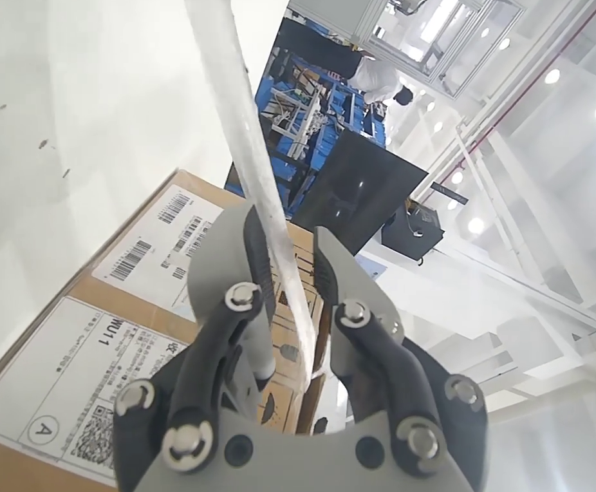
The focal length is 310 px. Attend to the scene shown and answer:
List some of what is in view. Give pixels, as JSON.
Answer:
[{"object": "clear tape strip", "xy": [235, 80]}]

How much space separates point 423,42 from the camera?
138.22 inches

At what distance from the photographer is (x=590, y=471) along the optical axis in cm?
424.9

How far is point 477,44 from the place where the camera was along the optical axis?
301.5 cm

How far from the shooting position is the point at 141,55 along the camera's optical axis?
0.147 m

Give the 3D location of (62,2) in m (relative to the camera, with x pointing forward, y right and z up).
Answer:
(0.092, -0.078, 0.079)

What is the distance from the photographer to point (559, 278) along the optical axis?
5.192 metres

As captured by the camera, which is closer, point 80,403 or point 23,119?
point 23,119

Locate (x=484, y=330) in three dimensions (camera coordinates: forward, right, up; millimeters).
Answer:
(4843, 2994, -1353)

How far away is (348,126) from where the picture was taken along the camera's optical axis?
4.544m

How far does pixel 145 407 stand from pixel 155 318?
12.9 cm

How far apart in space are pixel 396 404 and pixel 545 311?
6295 mm

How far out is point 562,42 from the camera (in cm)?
470.8

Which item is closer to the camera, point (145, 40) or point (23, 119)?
point (23, 119)

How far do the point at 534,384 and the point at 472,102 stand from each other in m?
5.583

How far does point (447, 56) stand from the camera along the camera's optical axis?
3019 millimetres

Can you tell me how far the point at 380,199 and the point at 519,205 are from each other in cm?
455.4
